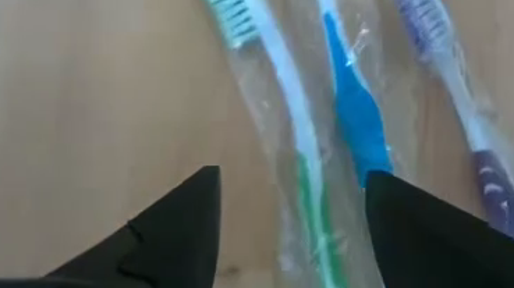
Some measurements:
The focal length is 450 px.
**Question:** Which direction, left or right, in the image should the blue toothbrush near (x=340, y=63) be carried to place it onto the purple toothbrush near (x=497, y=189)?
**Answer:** right

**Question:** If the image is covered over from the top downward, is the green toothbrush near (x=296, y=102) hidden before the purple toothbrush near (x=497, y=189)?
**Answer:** yes

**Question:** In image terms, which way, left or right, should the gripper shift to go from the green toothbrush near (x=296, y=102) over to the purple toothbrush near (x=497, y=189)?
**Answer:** right

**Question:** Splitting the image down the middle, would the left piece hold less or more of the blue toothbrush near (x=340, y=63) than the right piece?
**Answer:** less

